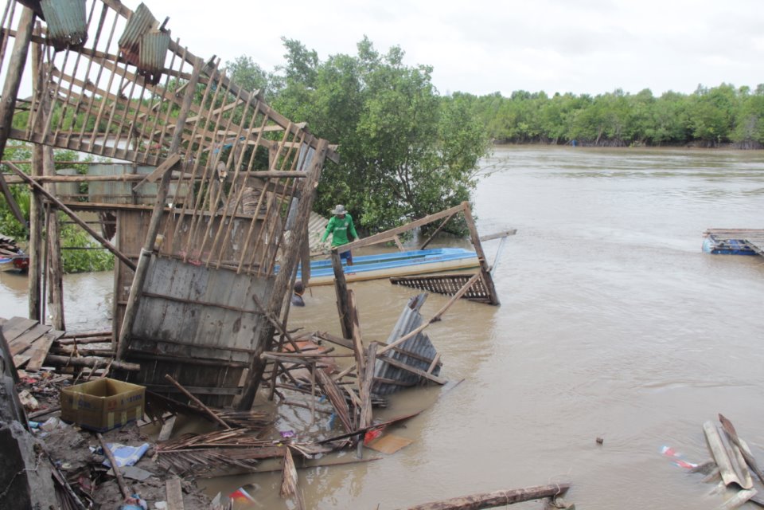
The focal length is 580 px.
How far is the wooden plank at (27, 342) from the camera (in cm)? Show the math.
Endpoints: (11, 353), (49, 326)
Physical size ≈ 42.3 cm
Size in the image = √((49 − 11)² + (353 − 326)²) = 47 px
Depth = focal length × physical size ÷ size in the image = 580 × 42.3 ÷ 47 = 522.0 cm
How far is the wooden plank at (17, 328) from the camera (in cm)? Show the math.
Endpoints: (7, 341), (37, 321)
Physical size ≈ 33.7 cm
Size in the image = √((37 − 7)² + (341 − 321)²) = 36 px
Depth = focal length × physical size ÷ size in the image = 580 × 33.7 ÷ 36 = 542.9 cm
